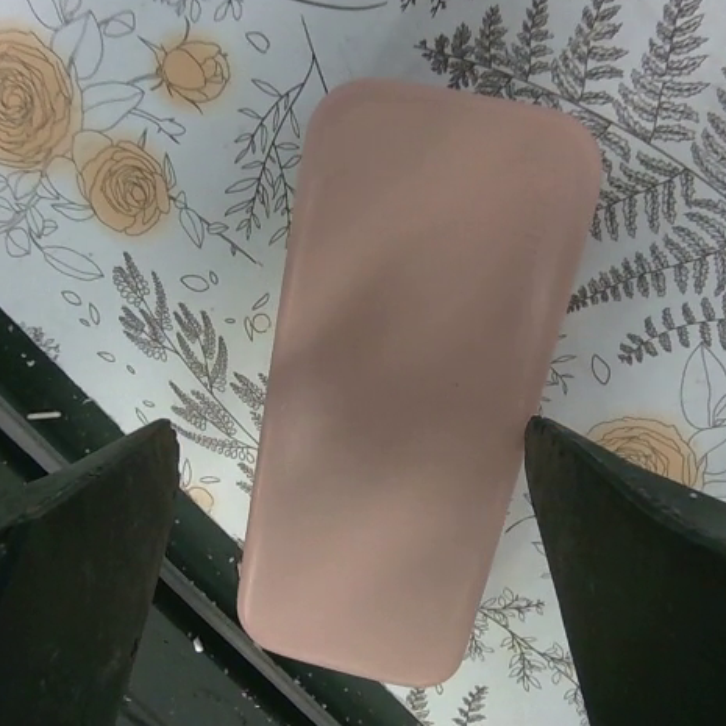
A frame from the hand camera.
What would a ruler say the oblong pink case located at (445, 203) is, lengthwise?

About 15.9 cm

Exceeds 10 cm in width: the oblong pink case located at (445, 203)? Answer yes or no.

No

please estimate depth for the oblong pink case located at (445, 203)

About 14.0 cm

